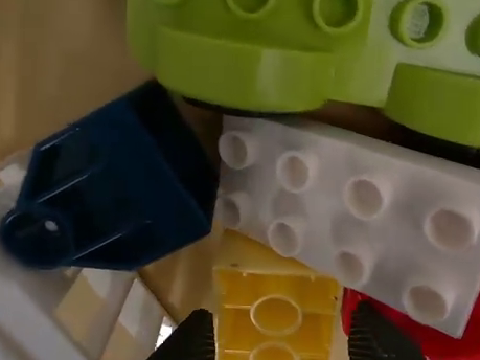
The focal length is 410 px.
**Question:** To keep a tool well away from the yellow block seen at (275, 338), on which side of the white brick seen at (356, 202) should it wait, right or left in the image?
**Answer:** right

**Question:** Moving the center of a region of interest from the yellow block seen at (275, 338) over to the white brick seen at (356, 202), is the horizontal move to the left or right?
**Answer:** right

